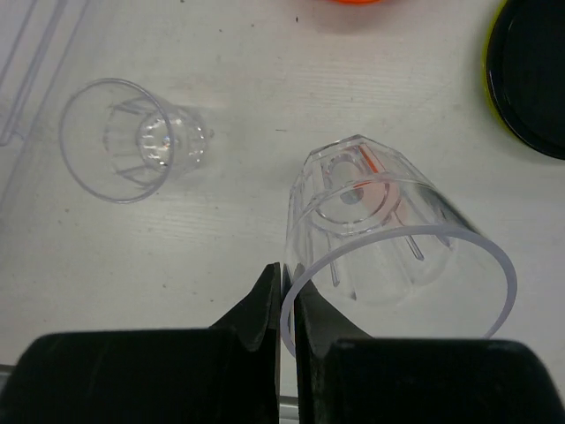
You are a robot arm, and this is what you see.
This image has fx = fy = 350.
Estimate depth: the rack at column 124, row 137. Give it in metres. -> 0.320 m
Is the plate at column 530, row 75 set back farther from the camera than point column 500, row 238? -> Nope
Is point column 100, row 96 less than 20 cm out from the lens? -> Nope
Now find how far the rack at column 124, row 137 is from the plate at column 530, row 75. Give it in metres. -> 0.341 m
